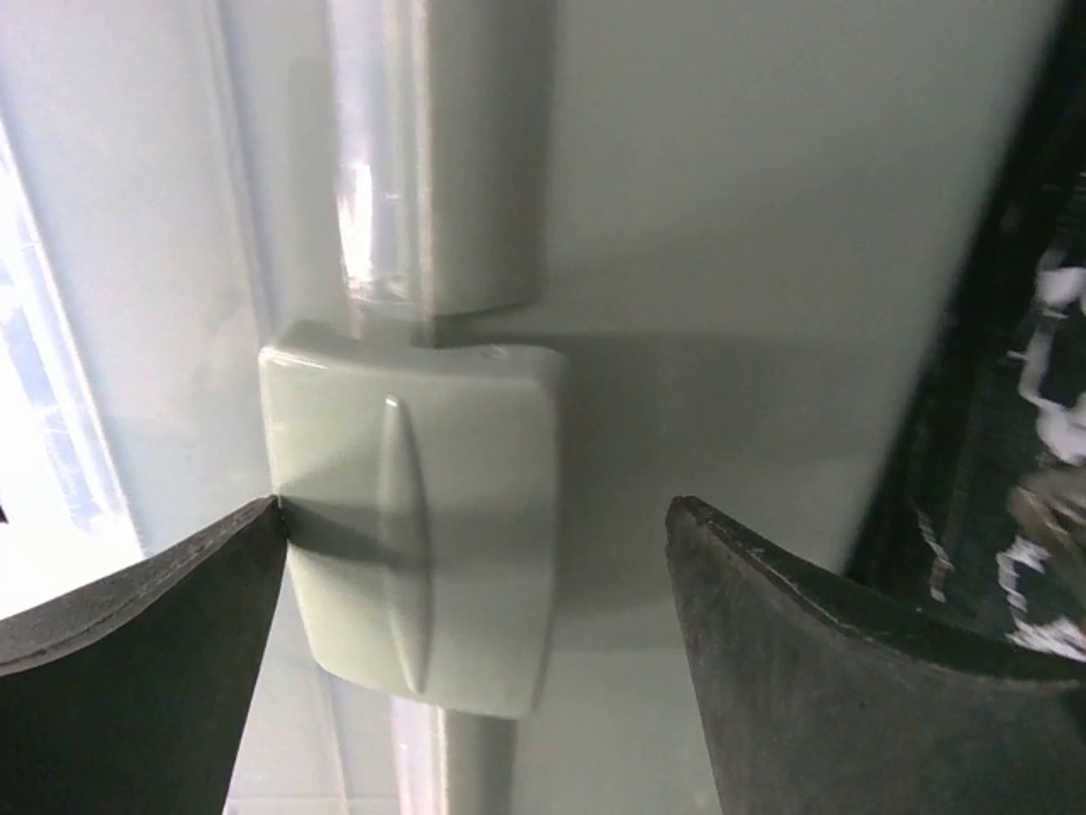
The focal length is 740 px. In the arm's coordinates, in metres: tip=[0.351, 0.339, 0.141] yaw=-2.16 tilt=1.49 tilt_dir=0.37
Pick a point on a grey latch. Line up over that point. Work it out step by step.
Grey latch: pixel (414, 432)
Where the gripper would land: (444, 502)
Gap right in the image ≈ 0.012 m, after correcting for the viewing angle (in raw pixels, the point is left of the landing spot)
Gap up in the image ≈ 0.019 m
Image right, in the arm's axes = (cos(yaw), sin(yaw)) = (cos(-2.16), sin(-2.16)) = (-0.556, -0.831)
Image up, in the arm's axes = (-sin(yaw), cos(yaw)) = (0.831, -0.556)
Move = gap right × image right + gap up × image up = 0.012 × (-0.556, -0.831) + 0.019 × (0.831, -0.556) = (0.009, -0.021) m
Target = tip + move = (0.351, 0.339) + (0.009, -0.021) = (0.360, 0.318) m
Length of the move = √(0.009² + (-0.021)²) = 0.023 m
Already lined up (within 0.02 m)? 0.023 ≥ 0.02, so no
